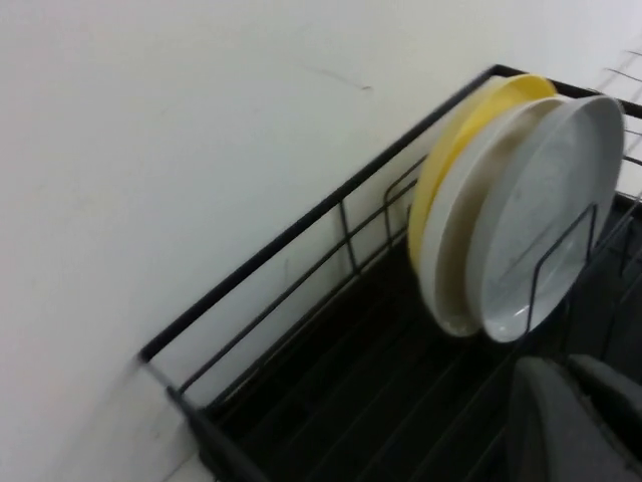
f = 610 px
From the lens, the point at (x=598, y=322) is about 50 cm away.
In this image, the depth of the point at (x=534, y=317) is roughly 50 cm.
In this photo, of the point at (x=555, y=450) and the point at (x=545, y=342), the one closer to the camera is the point at (x=555, y=450).
